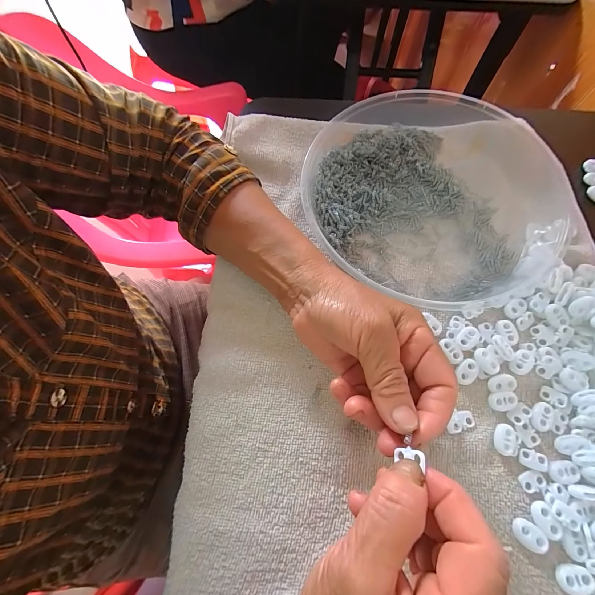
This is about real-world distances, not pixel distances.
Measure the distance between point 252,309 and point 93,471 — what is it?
0.173 m

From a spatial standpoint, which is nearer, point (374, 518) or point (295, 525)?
point (374, 518)

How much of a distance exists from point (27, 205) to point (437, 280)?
1.026 feet

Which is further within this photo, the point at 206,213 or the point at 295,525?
the point at 206,213

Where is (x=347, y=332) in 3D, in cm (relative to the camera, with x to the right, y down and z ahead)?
(3.0, 2.1, 17.4)

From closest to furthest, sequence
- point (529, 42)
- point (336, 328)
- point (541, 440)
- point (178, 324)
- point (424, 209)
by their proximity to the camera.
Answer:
point (336, 328), point (541, 440), point (424, 209), point (178, 324), point (529, 42)

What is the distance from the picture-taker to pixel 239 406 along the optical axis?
0.231m

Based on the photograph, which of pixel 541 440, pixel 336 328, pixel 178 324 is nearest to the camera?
pixel 336 328

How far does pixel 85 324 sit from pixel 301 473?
0.629 ft

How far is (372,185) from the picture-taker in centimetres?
29.9

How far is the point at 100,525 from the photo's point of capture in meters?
0.306

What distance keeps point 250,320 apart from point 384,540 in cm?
17.6

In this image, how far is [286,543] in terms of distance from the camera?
0.199 metres

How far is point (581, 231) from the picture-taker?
0.287m

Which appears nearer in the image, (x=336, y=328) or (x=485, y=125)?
(x=336, y=328)

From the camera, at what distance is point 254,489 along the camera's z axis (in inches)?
8.28

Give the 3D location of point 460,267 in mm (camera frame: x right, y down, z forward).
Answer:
(153, -28, 272)

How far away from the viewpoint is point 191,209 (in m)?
0.243

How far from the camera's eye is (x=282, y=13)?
2.004 ft

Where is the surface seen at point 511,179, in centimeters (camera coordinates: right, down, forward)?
(22.1, -12.2, 30.1)

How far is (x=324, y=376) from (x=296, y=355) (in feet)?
0.093

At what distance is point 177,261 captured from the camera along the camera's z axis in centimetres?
57.7

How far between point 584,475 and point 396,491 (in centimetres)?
18.7
